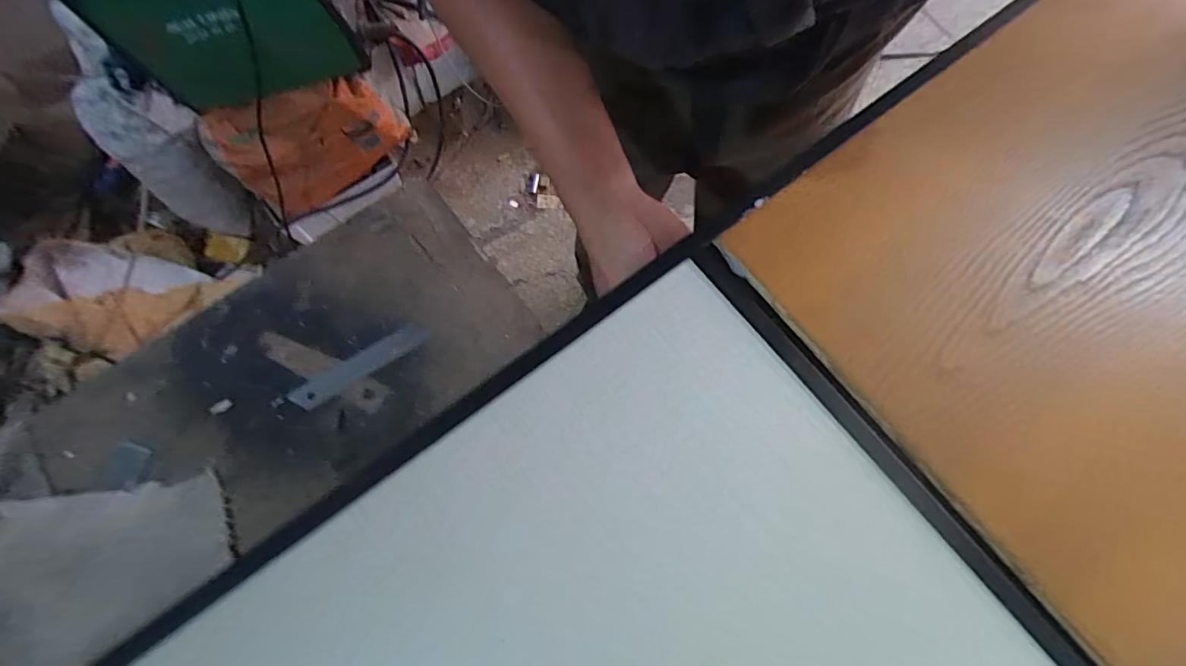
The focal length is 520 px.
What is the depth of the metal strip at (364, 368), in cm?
36.9
